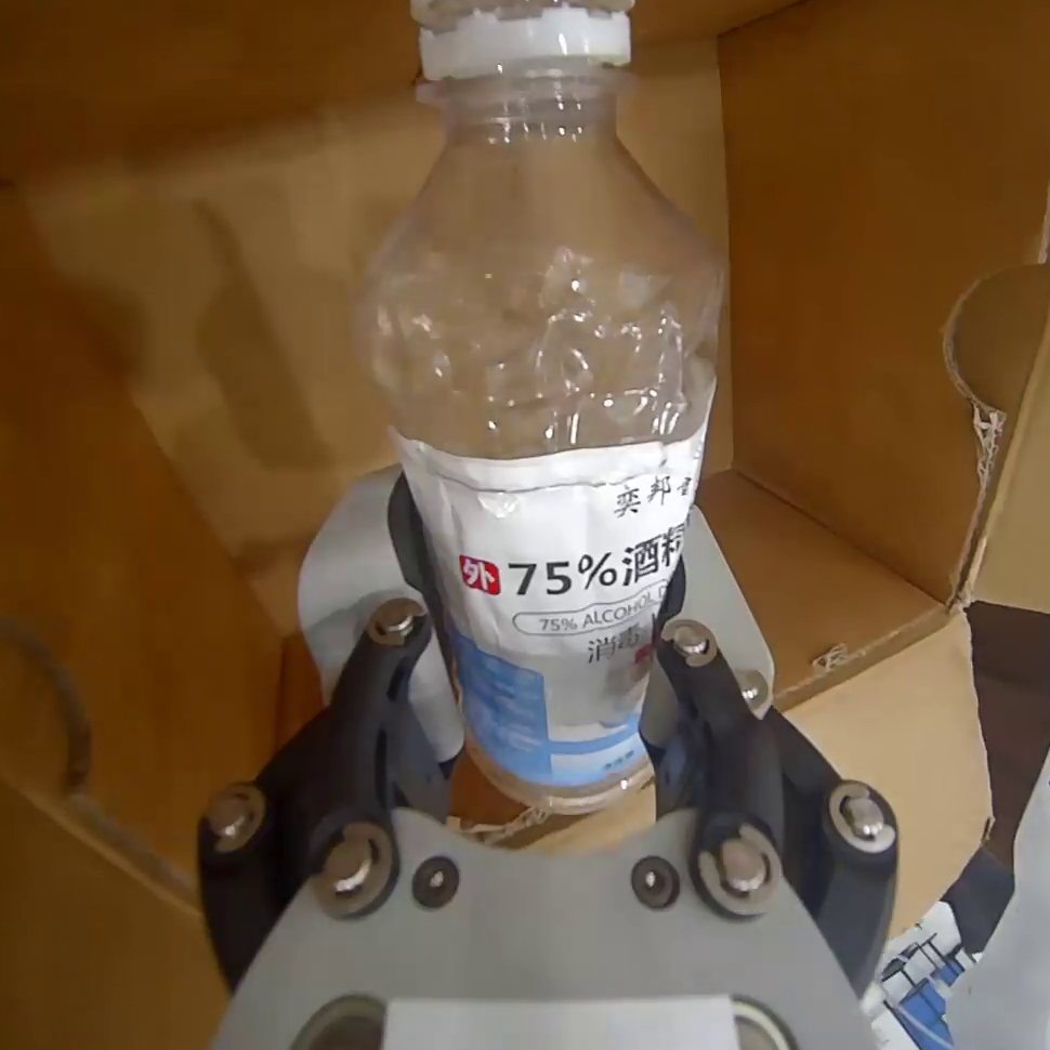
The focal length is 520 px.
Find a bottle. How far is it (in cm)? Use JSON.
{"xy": [540, 307], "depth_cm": 7.1}
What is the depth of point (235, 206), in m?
0.19
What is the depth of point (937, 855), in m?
0.22
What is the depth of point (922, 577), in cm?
22.3
